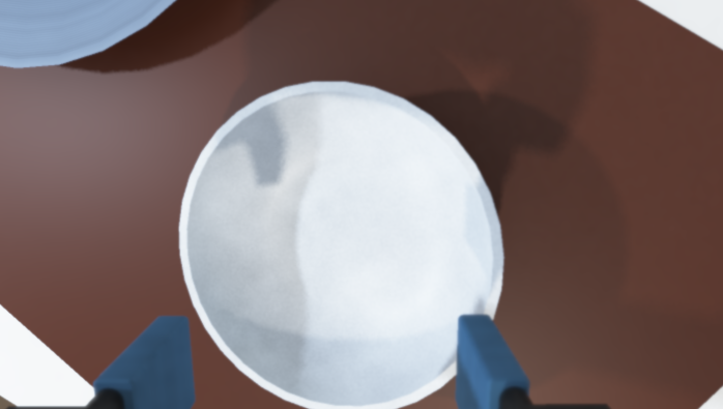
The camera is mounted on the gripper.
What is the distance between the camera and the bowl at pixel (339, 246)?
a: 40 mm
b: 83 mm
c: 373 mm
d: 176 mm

d

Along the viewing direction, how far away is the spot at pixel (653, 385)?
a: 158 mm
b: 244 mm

a

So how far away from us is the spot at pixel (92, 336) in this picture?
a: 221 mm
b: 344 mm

a

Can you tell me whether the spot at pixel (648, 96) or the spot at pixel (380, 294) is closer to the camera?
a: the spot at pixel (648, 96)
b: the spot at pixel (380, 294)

a

